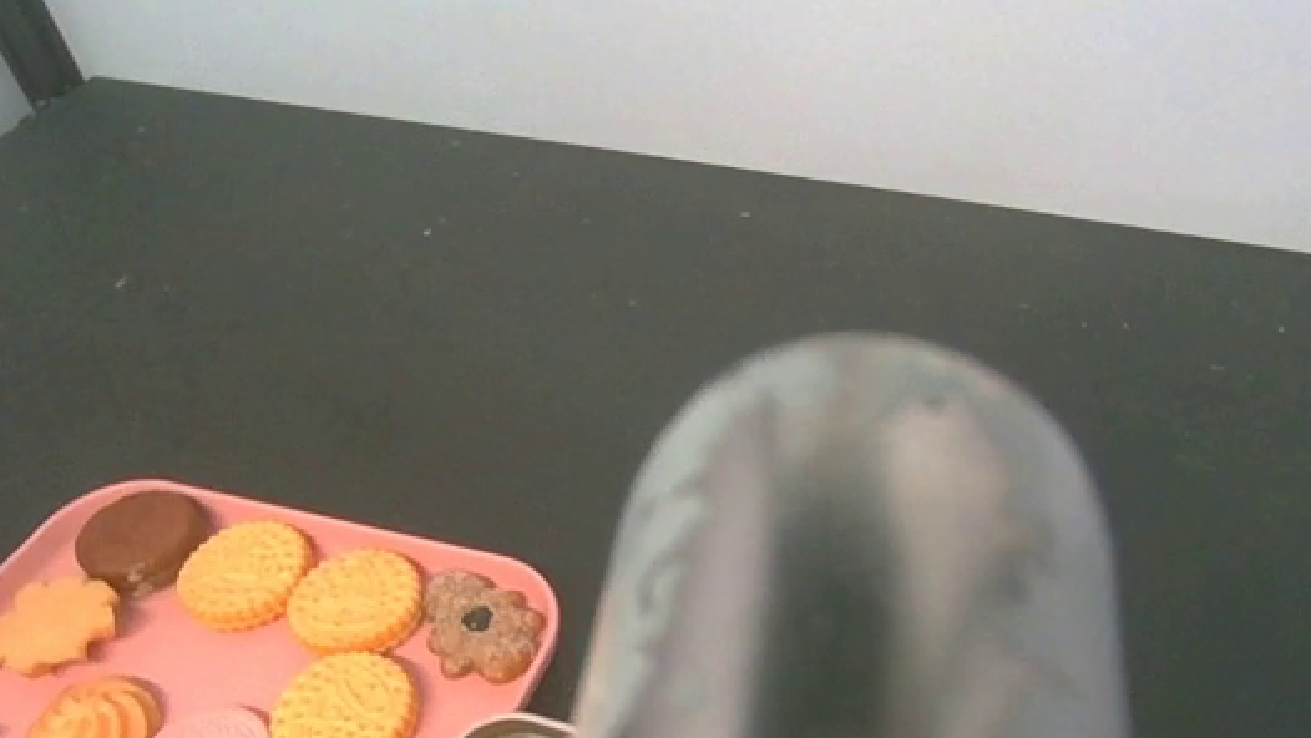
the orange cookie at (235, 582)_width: 0.05 metres
